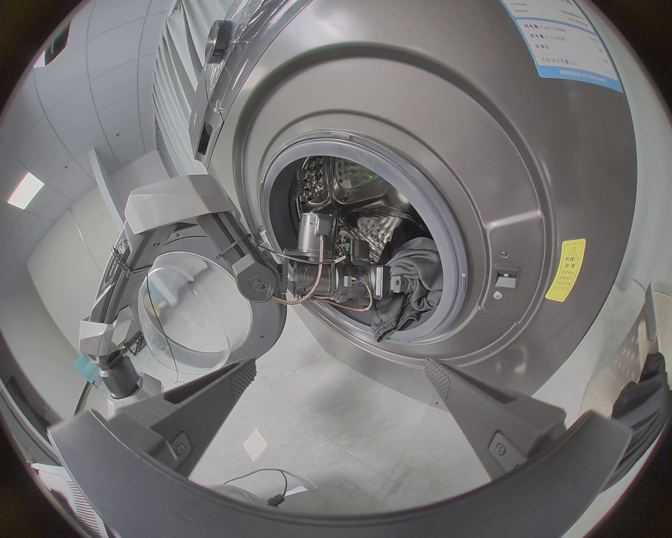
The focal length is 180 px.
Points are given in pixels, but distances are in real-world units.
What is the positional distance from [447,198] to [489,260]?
61 millimetres

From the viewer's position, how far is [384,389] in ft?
1.590

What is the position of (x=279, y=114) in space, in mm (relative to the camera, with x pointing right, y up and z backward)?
(-61, 162, -151)

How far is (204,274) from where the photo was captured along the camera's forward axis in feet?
1.107

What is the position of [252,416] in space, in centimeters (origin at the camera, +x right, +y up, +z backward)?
(-32.4, -56.6, -53.6)

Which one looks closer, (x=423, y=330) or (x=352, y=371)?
(x=423, y=330)

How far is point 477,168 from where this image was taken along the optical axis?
0.089 m

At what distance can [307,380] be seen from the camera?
60.9 centimetres

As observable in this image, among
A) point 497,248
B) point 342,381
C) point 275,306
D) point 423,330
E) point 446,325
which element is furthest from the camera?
point 342,381

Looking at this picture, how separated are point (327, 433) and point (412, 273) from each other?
0.532 metres

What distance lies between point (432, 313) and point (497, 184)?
0.625ft

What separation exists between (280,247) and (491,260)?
319 mm

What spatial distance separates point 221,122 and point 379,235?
473mm

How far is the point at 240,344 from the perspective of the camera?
1.410 ft

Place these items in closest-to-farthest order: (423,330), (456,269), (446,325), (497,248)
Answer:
(497,248) → (456,269) → (446,325) → (423,330)

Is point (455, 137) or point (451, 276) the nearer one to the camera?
point (455, 137)

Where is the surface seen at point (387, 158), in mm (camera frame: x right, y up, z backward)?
(38, 82, -121)

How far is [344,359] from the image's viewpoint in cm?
56.7

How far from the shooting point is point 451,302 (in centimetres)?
16.3

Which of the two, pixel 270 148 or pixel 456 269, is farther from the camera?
pixel 270 148

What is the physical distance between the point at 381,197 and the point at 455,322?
0.382m

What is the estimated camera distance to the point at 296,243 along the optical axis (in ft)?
1.210

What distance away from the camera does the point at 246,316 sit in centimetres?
40.1
